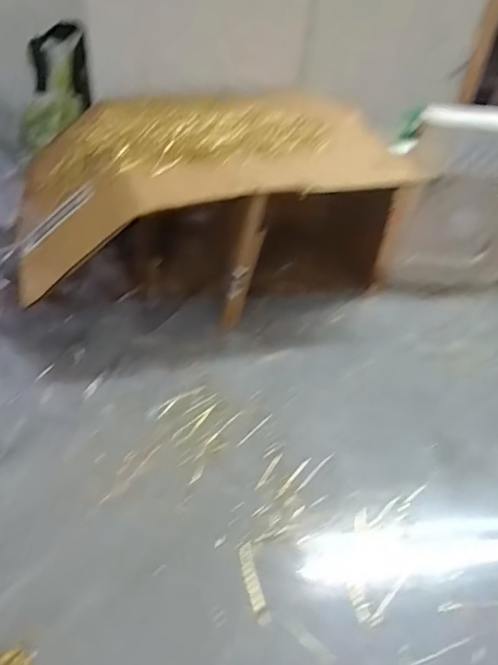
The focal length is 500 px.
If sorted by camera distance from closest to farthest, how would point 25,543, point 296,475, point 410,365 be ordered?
point 25,543 < point 296,475 < point 410,365

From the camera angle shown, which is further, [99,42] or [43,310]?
[99,42]

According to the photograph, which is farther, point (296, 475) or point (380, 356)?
point (380, 356)

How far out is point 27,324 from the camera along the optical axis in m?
0.639

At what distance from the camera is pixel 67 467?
48.1cm

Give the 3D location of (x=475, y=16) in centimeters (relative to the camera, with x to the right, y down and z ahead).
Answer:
(41.0, -57.4, 95.6)

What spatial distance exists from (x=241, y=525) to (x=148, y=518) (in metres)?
0.085

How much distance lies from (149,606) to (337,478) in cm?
21.5

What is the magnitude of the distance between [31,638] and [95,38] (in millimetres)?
802

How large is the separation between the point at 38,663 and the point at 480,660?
1.076 feet

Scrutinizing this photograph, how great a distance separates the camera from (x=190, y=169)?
1.978ft

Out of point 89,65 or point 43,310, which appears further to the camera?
point 89,65

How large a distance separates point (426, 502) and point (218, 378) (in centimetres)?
26.1

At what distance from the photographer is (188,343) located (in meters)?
0.658

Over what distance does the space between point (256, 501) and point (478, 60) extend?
1000 mm

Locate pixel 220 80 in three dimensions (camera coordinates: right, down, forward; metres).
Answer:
(-0.051, -0.427, 0.854)

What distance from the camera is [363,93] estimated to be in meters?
0.938

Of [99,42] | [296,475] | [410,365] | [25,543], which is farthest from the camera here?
[99,42]

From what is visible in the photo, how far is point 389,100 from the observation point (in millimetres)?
971

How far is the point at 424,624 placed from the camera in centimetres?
39.9

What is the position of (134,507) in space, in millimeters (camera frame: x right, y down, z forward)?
(-106, 162, 449)

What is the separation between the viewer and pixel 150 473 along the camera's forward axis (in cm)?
48.3

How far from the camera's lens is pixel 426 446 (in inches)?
21.38
